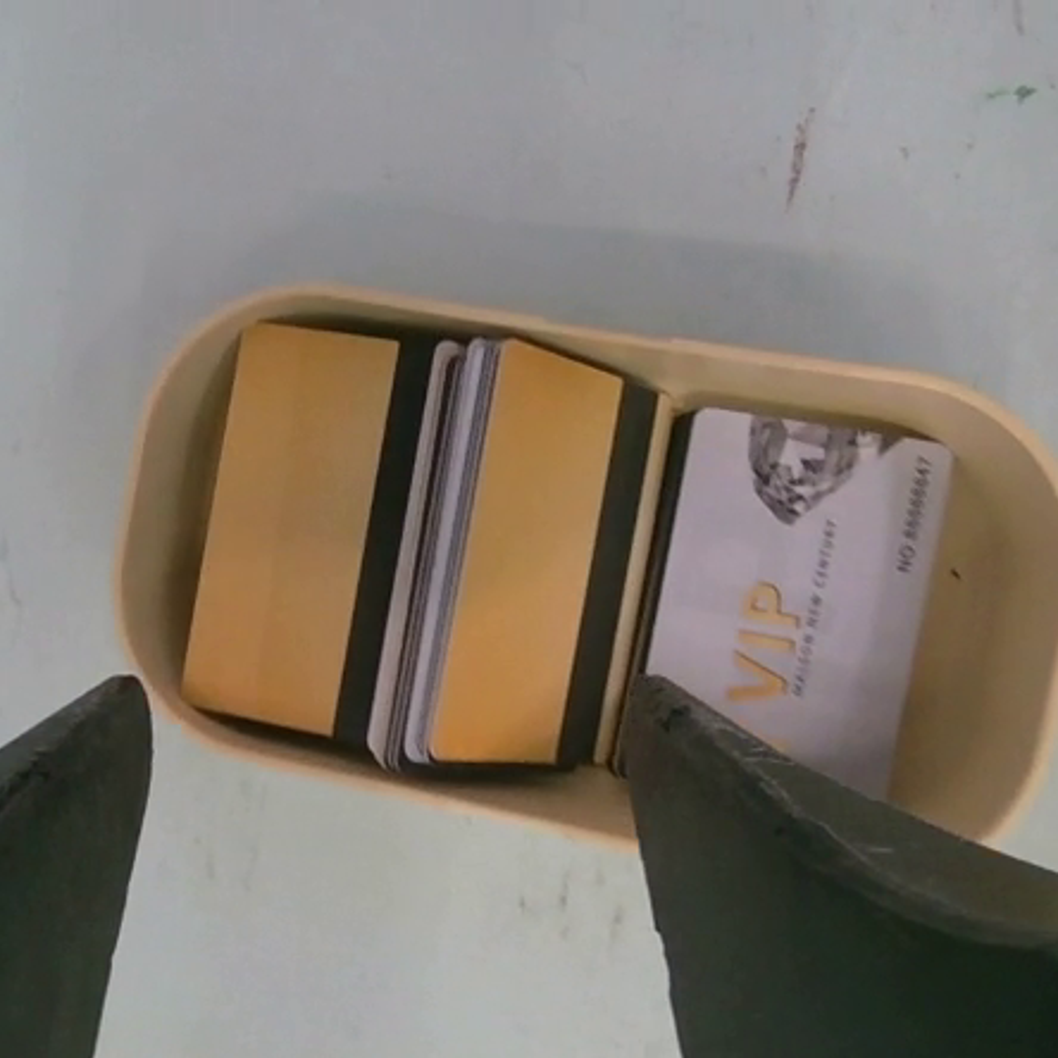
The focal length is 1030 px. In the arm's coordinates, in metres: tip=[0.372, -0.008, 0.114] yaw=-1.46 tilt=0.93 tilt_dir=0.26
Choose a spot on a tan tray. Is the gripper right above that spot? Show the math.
Tan tray: pixel (997, 637)
Going straight down, the gripper lands at: (443, 673)
Offset right in the image ≈ 0.109 m
Offset up in the image ≈ 0.007 m
Image right, in the arm's axes = (cos(yaw), sin(yaw)) = (cos(-1.46), sin(-1.46)) = (0.111, -0.994)
Image up, in the arm's axes = (-sin(yaw), cos(yaw)) = (0.994, 0.111)
Move = offset right × image right + offset up × image up = 0.109 × (0.111, -0.994) + 0.007 × (0.994, 0.111) = (0.019, -0.108) m
New position = tip + move = (0.372, -0.008) + (0.019, -0.108) = (0.391, -0.116) m
Distance to move = √(0.019² + (-0.108)²) = 0.110 m
Lined up (within 0.02 m)? 0.110 ≥ 0.02, so no
